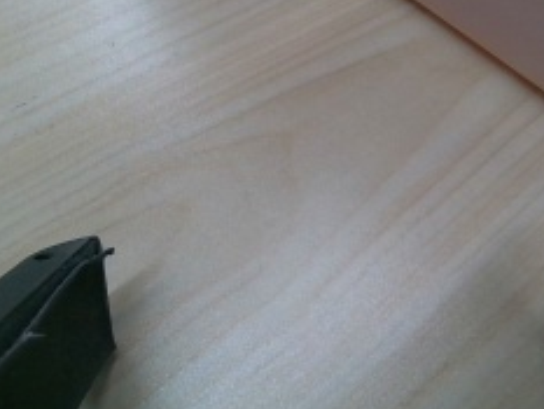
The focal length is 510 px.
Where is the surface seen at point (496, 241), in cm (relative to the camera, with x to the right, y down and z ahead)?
(4.9, 0.8, 10.9)

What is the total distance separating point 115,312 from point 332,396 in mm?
46

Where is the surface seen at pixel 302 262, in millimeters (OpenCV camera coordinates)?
(6, 12, 107)

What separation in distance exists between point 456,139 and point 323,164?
3.4cm

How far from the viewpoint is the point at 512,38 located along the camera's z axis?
4.99 inches

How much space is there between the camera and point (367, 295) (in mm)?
103

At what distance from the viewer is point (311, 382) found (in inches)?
3.71

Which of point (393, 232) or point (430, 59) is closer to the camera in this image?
point (393, 232)

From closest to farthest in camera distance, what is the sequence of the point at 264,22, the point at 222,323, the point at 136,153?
the point at 222,323
the point at 136,153
the point at 264,22

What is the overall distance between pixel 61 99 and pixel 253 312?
75mm

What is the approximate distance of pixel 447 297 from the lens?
0.336 feet

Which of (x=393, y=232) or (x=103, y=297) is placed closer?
(x=103, y=297)

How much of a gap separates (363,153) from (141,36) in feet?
0.23

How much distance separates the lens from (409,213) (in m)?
0.11

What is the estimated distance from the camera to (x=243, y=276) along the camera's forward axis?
106 millimetres

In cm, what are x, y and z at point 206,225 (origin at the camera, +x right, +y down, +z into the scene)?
(-1.4, 0.5, 11.2)

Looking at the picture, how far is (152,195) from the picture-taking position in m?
0.12

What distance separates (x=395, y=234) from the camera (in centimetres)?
11.0

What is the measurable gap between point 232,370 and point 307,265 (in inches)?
1.04

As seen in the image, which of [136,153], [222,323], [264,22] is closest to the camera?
[222,323]

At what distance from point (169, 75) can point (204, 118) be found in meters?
0.02

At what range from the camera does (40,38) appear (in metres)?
0.14

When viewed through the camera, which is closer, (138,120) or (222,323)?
(222,323)
